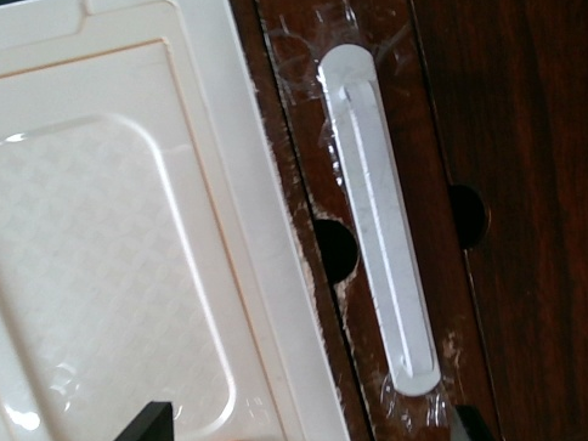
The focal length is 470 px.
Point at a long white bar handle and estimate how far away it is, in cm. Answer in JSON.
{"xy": [377, 218], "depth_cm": 25.2}
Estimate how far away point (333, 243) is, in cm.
27.9
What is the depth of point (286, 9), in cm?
25.3
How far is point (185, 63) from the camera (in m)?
0.260
